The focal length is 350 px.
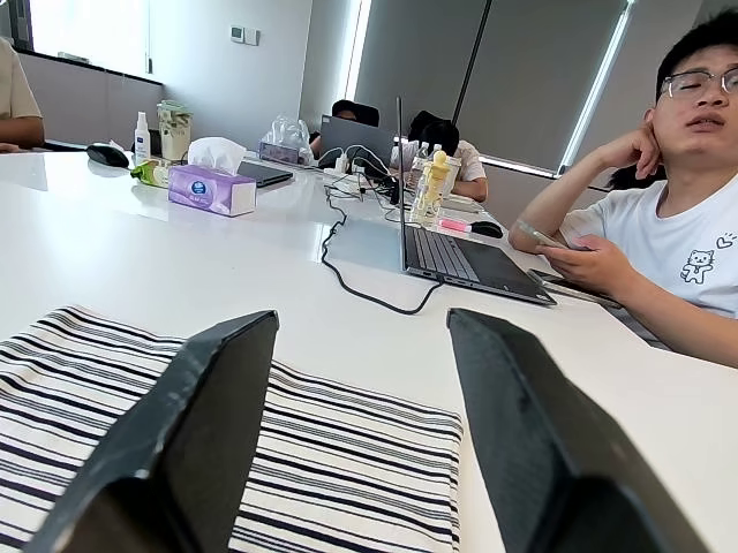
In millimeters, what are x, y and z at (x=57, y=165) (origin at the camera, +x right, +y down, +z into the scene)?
(-591, -256, 662)

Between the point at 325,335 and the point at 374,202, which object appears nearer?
the point at 325,335

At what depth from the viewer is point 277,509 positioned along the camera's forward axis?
0.177 metres

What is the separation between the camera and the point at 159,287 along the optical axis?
347 mm

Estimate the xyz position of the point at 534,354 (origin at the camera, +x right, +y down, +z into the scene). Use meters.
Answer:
(0.033, 0.011, 0.069)

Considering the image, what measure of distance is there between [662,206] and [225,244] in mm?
854

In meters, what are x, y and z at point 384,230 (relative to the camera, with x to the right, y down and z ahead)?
(0.039, -0.151, 0.775)

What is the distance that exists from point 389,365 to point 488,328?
242 millimetres

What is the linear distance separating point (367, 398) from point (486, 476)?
0.194 metres

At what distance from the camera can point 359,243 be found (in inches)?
25.45

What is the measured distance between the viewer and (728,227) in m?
0.603

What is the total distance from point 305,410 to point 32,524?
14.1cm

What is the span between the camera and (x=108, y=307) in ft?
0.982

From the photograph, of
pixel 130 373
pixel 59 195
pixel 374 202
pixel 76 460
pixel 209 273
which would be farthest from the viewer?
pixel 374 202

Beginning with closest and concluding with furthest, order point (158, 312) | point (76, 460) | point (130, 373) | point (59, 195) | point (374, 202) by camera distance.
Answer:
1. point (76, 460)
2. point (130, 373)
3. point (158, 312)
4. point (59, 195)
5. point (374, 202)

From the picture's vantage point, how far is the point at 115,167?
0.752 m

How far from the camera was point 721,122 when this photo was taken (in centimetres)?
58.0

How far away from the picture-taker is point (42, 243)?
0.371 metres

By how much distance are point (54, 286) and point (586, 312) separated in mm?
696

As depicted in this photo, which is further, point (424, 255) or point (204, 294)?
point (424, 255)

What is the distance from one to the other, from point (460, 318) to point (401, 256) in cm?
52.4

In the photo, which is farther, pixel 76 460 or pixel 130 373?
pixel 130 373

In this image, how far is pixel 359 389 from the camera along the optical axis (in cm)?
27.3
